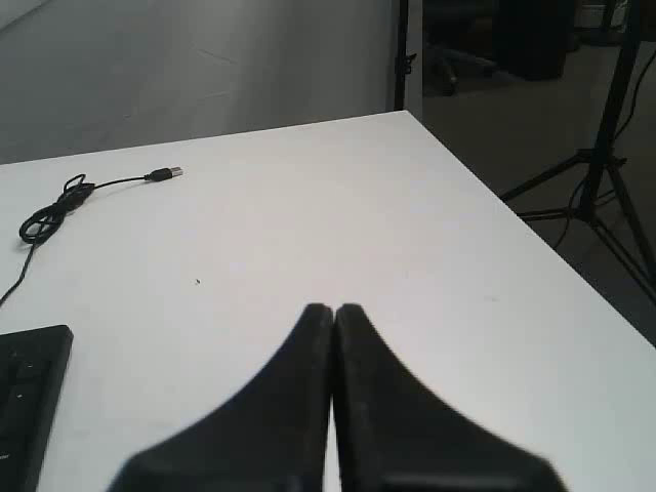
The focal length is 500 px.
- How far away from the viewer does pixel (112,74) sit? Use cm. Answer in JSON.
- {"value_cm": 95.2}
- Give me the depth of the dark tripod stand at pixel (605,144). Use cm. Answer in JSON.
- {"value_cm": 120.2}
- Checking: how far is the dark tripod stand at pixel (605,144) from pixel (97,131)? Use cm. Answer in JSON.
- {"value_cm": 112.2}
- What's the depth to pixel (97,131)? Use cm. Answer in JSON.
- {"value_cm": 99.4}
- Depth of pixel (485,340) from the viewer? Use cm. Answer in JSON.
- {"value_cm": 32.4}
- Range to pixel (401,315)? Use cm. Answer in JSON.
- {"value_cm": 34.9}
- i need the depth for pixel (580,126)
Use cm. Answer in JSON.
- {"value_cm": 241.6}
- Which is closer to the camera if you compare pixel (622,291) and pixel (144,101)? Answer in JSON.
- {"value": "pixel (144,101)"}
